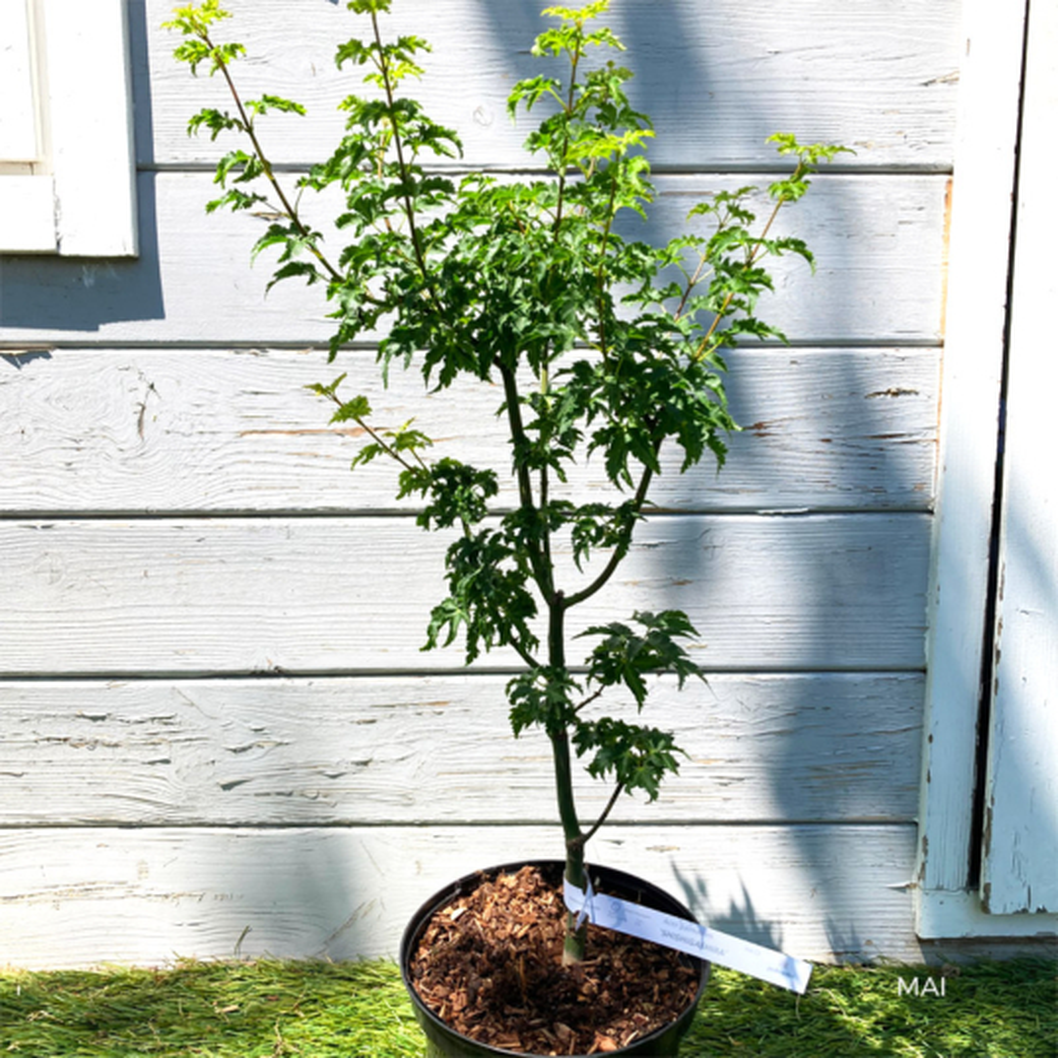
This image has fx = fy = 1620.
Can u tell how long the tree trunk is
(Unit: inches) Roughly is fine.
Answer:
10
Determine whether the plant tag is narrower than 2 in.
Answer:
yes
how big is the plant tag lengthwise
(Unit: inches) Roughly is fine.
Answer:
7
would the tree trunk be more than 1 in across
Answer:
no
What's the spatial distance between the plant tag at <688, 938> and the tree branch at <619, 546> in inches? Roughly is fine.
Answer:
11
